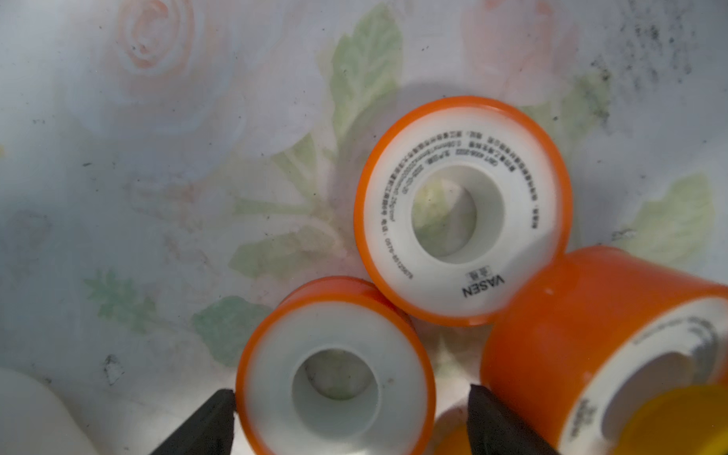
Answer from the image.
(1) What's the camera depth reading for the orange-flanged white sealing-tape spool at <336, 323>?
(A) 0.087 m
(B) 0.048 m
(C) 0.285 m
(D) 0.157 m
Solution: A
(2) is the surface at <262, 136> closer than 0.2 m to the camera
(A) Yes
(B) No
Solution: A
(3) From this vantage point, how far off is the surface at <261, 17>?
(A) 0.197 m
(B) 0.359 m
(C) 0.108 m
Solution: C
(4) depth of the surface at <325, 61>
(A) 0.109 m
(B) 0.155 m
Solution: A
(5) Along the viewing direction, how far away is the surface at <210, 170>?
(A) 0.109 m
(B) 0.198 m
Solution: A
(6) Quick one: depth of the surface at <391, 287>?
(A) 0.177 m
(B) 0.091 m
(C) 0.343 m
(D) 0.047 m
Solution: B
